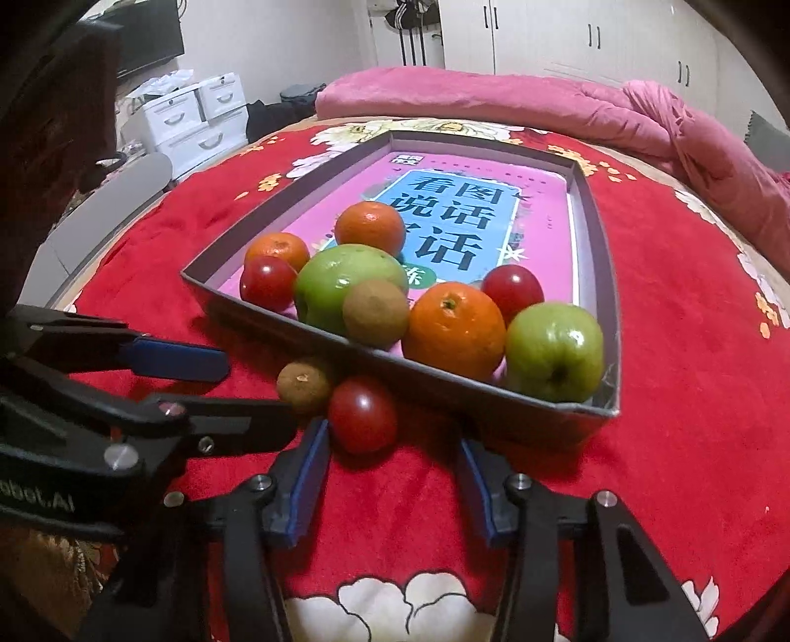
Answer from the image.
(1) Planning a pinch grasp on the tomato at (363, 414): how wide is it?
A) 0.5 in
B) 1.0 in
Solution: B)
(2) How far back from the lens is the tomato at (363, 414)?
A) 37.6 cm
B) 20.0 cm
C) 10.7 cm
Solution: C)
